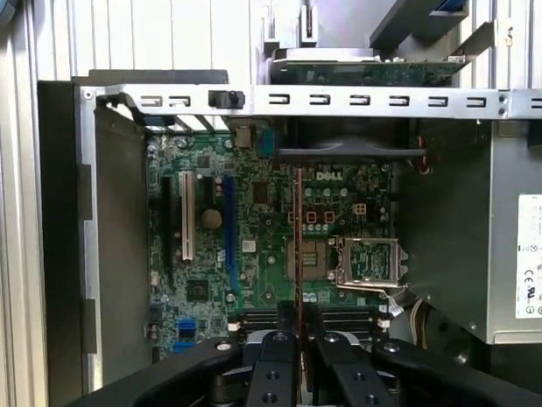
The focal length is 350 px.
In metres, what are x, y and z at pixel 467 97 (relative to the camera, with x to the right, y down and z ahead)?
(0.110, -0.059, 0.191)

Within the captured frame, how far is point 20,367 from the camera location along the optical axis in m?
0.358

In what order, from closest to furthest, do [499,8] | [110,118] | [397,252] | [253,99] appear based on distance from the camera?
[253,99] → [110,118] → [397,252] → [499,8]

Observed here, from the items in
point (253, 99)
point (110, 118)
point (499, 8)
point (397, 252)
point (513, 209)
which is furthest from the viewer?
point (499, 8)

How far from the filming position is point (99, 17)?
0.348 metres

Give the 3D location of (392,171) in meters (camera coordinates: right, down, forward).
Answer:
(0.125, -0.032, 0.355)

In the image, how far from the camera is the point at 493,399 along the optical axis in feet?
0.273

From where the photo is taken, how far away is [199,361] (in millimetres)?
101

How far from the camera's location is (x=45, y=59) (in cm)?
34.9

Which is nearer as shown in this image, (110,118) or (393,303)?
(110,118)

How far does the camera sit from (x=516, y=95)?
0.193 metres

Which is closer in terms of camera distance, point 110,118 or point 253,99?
point 253,99

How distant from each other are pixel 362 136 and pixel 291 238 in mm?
165

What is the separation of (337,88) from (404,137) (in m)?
0.056

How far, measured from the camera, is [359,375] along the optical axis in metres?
0.092

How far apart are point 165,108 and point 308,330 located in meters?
0.134

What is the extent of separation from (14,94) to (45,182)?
0.764 feet

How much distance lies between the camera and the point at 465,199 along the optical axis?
0.778 ft

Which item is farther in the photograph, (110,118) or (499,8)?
(499,8)

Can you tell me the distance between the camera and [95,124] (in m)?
0.195

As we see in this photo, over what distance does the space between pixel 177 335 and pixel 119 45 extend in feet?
0.985

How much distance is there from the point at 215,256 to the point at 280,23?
24.4 cm

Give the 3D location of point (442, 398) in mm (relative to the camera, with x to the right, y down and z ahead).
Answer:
(48, 55, 95)
